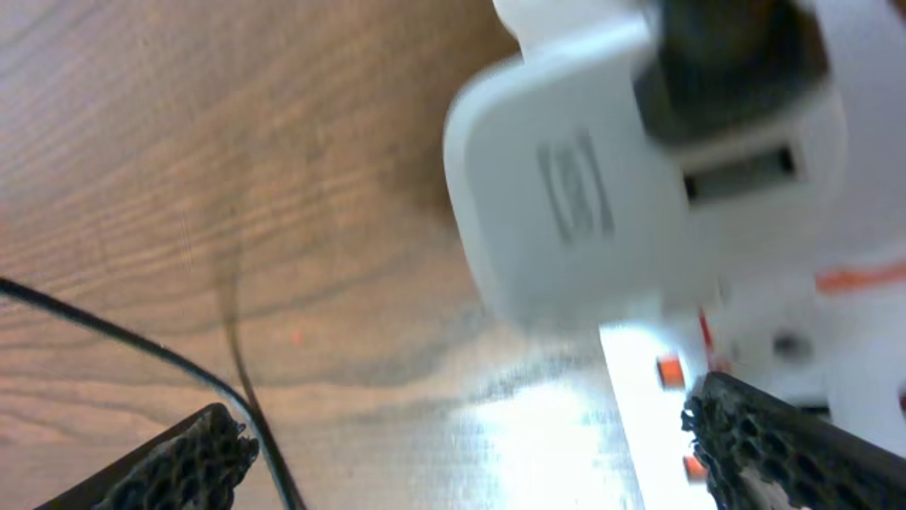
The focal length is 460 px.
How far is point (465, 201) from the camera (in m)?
0.081
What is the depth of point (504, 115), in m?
0.075
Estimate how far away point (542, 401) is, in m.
0.139
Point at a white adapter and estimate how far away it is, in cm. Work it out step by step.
Pixel: (612, 220)
Opposite edges: (449, 117), (793, 249)
Size in pixels = √((793 − 449)² + (249 − 117)²) = 368 px
True size ≈ 5.6 cm
Depth = focal length × true size ÷ size in pixels = 460 × 5.6 ÷ 368 = 7.0 cm
